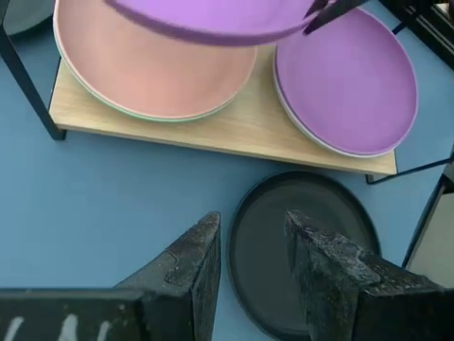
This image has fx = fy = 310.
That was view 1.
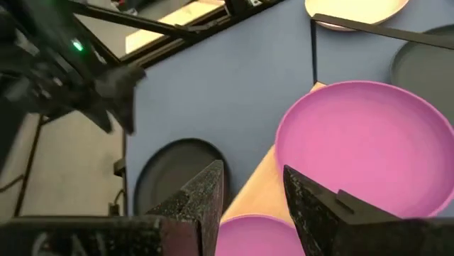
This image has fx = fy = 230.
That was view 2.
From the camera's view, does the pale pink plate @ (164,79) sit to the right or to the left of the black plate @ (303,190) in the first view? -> left
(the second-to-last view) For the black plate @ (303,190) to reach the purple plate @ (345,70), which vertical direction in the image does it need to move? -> up
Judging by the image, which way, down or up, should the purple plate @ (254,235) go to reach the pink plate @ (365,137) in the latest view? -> up
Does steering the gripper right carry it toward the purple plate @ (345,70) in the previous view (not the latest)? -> yes
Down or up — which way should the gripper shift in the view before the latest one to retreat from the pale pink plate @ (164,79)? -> down
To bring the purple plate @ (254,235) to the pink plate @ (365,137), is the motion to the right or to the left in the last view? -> right
